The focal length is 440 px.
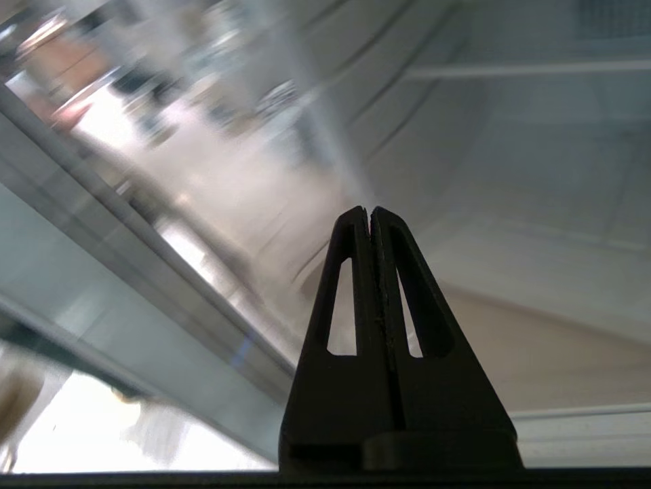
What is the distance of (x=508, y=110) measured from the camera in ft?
1.62

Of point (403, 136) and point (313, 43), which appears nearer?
point (313, 43)

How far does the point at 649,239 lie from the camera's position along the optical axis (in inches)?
13.88

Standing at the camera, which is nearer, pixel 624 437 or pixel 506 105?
pixel 624 437

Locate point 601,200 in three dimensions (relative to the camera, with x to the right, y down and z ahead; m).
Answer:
(0.249, -0.039, 0.394)

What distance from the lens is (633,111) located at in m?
0.42

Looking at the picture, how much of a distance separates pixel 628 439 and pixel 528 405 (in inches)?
2.81

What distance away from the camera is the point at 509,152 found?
0.49 m

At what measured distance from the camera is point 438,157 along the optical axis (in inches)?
18.58

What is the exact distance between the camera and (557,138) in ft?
1.54

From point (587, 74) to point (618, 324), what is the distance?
0.783ft

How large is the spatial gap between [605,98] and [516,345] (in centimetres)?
25.5

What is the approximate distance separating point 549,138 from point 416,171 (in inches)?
6.14

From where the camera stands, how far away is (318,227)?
636 millimetres

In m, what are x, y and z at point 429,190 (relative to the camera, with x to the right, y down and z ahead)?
(0.112, -0.058, 0.476)

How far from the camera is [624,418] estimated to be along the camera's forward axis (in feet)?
1.08

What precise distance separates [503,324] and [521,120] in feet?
0.79

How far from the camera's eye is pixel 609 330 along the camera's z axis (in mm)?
349

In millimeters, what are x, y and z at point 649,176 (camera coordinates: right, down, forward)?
(288, -60, 386)

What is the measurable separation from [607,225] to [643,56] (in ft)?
0.47
